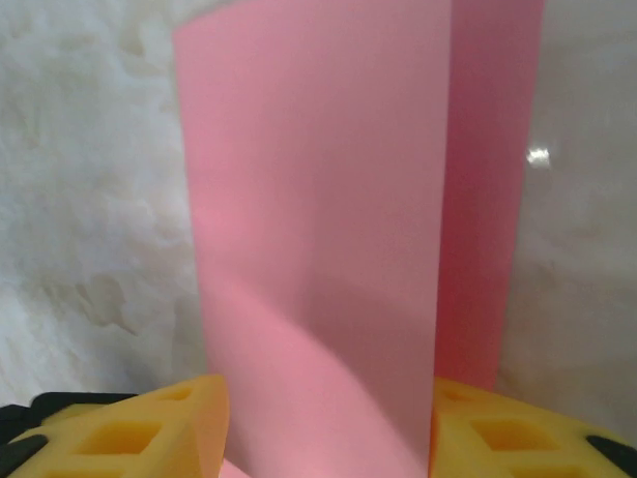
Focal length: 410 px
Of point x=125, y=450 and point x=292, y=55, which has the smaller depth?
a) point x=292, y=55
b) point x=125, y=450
b
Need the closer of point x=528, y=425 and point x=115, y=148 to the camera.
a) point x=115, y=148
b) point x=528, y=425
b
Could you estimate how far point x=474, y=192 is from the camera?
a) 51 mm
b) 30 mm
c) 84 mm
c
